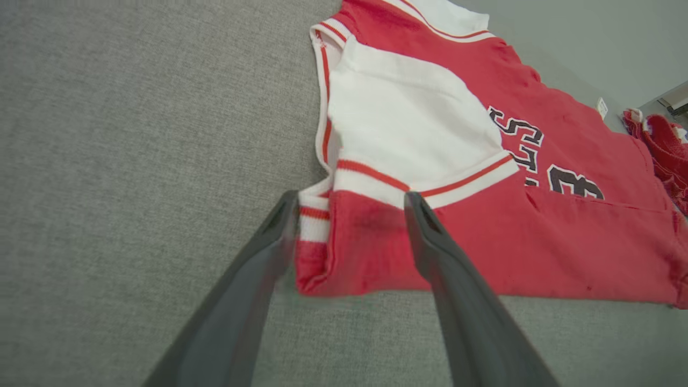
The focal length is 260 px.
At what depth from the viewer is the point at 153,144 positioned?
11.7cm

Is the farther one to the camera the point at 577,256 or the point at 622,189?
the point at 622,189

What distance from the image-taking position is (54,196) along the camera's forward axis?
9.9 cm

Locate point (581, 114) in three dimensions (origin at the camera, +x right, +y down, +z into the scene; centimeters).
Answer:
(26.8, -7.9, 28.4)

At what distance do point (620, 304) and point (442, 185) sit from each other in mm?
213

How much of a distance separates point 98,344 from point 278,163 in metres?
0.102

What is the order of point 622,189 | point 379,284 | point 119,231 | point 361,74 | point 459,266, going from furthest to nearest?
point 622,189, point 361,74, point 379,284, point 119,231, point 459,266

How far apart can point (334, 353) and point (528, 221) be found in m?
0.149

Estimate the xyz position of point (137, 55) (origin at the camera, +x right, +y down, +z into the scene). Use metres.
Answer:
(-0.104, -0.065, 0.128)

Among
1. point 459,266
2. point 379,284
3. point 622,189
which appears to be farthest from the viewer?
point 622,189

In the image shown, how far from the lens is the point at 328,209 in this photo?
0.120 meters

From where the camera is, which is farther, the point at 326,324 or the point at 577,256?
the point at 577,256

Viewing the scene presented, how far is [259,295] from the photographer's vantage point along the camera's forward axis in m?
0.070

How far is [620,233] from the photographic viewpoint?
23.4cm

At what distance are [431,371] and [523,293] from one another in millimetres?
84

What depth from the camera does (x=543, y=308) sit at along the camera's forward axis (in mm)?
176

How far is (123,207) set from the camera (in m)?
0.106

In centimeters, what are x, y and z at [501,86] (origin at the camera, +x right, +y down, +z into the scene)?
(14.6, -9.1, 23.8)

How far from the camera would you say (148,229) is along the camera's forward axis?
0.353ft

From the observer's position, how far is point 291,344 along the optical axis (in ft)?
0.378

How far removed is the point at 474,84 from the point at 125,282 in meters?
0.263

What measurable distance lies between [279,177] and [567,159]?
0.869ft

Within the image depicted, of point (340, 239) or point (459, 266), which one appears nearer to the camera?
point (459, 266)
